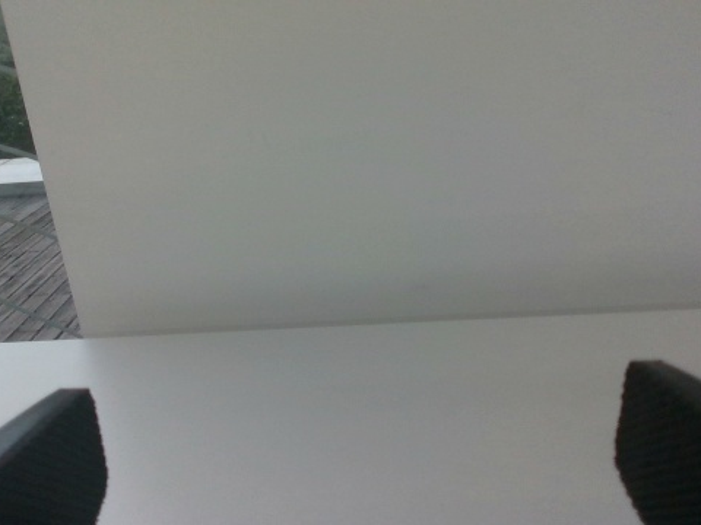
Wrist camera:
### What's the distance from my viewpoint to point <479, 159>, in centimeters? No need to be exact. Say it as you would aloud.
sixty centimetres

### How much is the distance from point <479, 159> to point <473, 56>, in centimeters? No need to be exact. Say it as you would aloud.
nine centimetres

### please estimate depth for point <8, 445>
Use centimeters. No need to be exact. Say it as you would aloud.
nine centimetres

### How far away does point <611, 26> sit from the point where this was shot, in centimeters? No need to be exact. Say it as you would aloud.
fifty-five centimetres

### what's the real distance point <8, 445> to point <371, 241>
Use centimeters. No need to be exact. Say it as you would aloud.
fifty-five centimetres

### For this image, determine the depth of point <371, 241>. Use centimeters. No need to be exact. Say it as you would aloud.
sixty-three centimetres

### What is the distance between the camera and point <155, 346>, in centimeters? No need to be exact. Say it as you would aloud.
fifty-nine centimetres

